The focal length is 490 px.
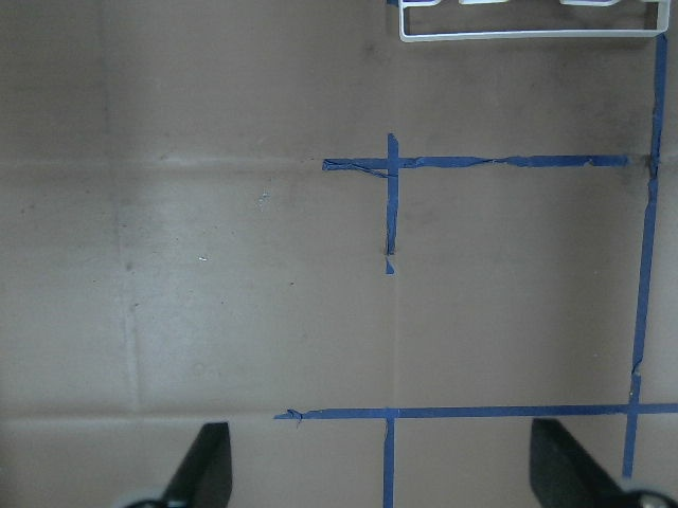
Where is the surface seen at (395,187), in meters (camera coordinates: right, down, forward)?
(0.050, -0.061, 0.451)

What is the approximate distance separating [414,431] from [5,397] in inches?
15.82

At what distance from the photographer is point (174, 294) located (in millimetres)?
464

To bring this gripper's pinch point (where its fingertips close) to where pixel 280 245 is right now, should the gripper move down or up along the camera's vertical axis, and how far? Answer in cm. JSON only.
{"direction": "up", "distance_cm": 6.6}

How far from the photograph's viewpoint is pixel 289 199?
0.451m

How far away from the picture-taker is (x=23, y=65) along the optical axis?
43.1cm

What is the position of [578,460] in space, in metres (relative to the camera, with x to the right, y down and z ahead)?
(0.057, 0.050, 0.119)

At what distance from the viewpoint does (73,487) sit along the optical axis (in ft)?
1.619

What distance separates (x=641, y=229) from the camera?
45.8cm

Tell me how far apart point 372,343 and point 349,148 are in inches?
7.28

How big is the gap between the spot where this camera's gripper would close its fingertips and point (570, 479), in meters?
0.060

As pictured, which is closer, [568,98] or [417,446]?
[568,98]

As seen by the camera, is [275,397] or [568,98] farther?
[275,397]

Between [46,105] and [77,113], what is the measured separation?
0.029 meters

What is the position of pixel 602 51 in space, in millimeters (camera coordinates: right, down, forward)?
(231, -179, 434)

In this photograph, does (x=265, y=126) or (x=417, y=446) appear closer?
(x=265, y=126)

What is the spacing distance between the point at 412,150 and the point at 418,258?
9.9cm

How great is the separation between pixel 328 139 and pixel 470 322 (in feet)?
0.714

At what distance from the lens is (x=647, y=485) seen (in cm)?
49.8

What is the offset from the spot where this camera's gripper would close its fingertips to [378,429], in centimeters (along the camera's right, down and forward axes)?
(2.5, 11.6, 32.7)

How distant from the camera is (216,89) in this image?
0.436 m

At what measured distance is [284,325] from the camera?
0.470m

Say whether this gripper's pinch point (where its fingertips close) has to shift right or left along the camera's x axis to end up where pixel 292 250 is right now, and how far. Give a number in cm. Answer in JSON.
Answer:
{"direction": "left", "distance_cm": 5.7}

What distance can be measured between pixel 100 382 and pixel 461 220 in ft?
1.242

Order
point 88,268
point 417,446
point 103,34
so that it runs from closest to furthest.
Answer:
1. point 103,34
2. point 88,268
3. point 417,446

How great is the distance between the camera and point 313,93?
1.434ft

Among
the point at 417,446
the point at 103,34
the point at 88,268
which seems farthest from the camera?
the point at 417,446
